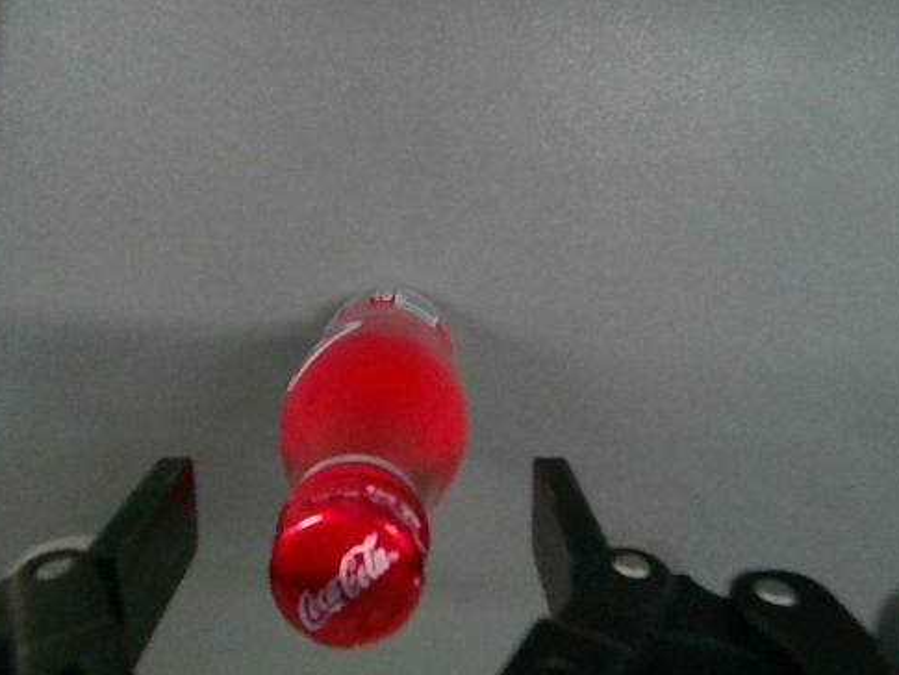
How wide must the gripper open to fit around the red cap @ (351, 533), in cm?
2.7 centimeters, roughly.

